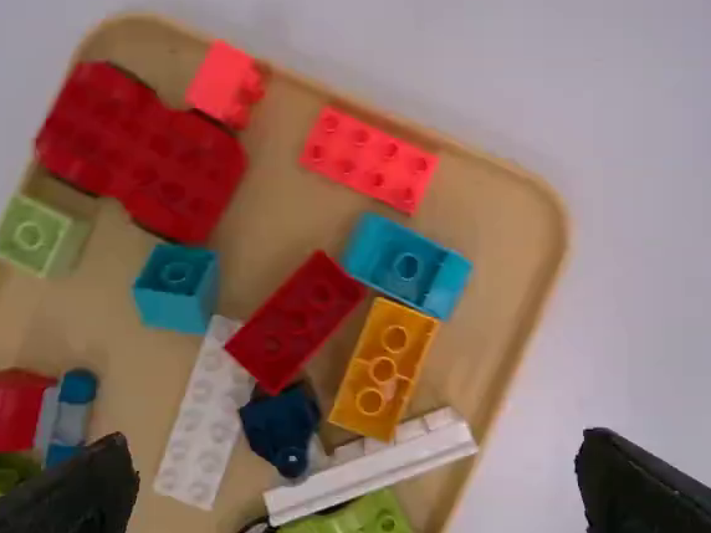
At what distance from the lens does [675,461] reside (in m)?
0.252

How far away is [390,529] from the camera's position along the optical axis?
0.237m

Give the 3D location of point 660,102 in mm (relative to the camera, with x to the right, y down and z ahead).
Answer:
(160, -86, 255)

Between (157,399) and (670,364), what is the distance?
10.78 inches

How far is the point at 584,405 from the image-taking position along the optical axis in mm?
254

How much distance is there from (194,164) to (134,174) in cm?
2.9

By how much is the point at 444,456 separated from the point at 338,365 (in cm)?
6.9

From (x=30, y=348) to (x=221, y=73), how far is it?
179 millimetres

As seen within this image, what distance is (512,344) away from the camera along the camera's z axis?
0.253m

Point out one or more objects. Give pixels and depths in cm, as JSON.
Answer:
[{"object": "long white brick", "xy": [204, 418], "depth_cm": 24.4}, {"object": "bright red brick", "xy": [371, 158], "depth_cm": 24.7}, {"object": "orange-yellow brick", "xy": [385, 367], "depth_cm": 23.2}, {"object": "dark red brick", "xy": [295, 322], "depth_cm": 22.5}]

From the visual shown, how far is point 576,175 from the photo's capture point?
256 mm

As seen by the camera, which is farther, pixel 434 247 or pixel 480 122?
pixel 480 122

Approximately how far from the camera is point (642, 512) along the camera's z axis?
2.89 inches

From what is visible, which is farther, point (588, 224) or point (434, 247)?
point (588, 224)

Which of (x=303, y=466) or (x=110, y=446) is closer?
(x=110, y=446)

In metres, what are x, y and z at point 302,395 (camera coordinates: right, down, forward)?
(-0.025, 0.060, 0.225)

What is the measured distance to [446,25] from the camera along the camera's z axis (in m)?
0.259

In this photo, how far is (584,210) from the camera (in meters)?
0.255
